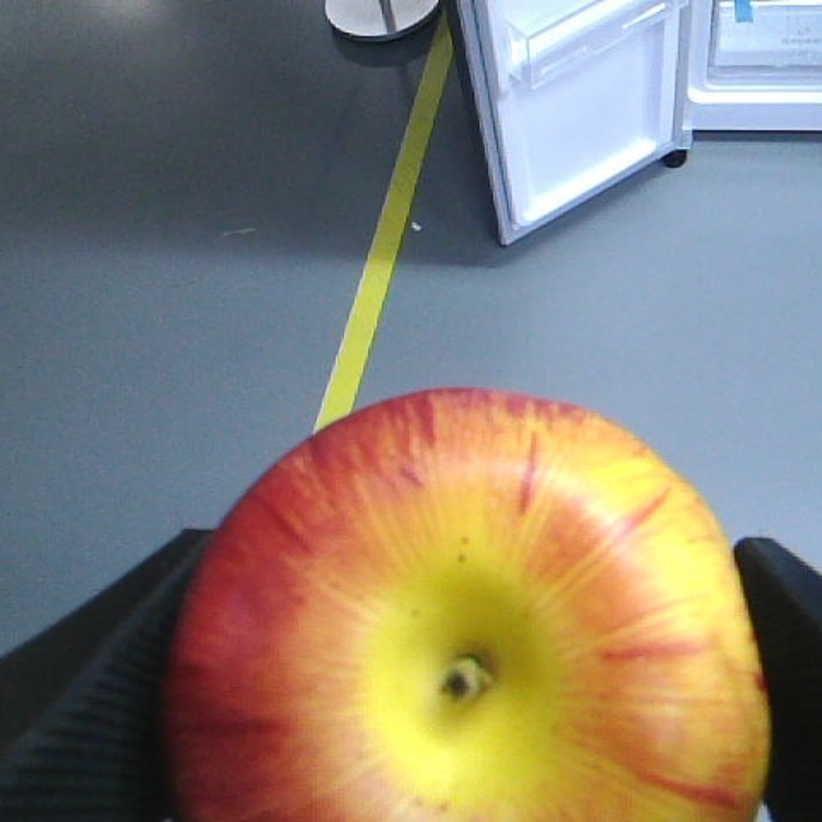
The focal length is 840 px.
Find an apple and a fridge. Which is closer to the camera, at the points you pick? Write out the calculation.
Apple: at (468, 608), depth ≈ 9.6 cm
Fridge: at (593, 89), depth ≈ 130.4 cm
Comparison: 9.6 < 130.4
Answer: apple
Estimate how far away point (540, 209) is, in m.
1.426
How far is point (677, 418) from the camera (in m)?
1.288
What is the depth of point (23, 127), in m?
1.936
